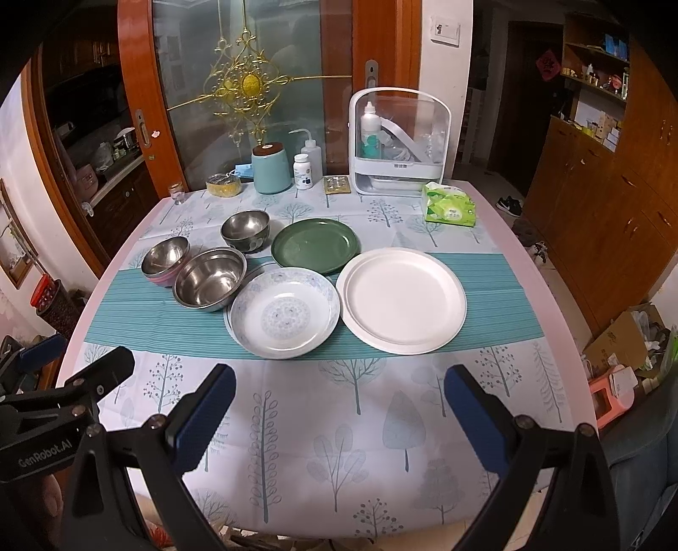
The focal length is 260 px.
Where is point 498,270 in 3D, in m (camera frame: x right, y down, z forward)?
(0.345, -0.047, 0.486)

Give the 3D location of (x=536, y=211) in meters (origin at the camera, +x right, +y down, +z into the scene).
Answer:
(1.639, -0.674, 1.632)

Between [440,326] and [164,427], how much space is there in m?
0.403

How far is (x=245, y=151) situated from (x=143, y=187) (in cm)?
131.8

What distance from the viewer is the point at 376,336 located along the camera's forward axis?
15.40 inches

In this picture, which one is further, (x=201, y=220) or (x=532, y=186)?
(x=532, y=186)

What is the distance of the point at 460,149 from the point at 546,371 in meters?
3.210

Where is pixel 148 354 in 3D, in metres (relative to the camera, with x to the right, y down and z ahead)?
(-0.348, 0.115, 0.367)

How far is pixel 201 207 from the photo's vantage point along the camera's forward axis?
26.93 inches

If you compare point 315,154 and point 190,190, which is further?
point 190,190

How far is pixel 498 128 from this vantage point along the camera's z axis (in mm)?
2268

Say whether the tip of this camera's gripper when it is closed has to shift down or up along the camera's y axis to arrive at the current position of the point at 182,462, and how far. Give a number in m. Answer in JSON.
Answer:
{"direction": "down", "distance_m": 0.020}

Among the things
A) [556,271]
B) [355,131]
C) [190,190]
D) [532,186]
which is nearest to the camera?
[355,131]

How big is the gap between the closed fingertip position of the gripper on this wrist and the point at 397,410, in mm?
240

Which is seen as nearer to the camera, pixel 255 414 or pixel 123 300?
pixel 255 414

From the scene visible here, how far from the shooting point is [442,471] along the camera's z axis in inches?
10.14

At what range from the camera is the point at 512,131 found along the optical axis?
2070mm

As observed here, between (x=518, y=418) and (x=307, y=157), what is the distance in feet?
2.403

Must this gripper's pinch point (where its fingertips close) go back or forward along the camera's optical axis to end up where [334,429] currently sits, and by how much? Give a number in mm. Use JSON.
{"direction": "forward", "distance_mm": 176}

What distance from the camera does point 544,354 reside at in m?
0.351

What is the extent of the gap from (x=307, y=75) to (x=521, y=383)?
89.6 cm

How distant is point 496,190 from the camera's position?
7.495 feet

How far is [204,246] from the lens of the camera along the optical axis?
21.86 inches

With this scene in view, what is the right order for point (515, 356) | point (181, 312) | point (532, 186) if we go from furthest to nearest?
point (532, 186) → point (181, 312) → point (515, 356)

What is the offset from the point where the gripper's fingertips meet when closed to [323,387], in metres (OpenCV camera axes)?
(-0.024, 0.097, 0.215)

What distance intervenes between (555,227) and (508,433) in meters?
2.186

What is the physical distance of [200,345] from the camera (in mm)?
386
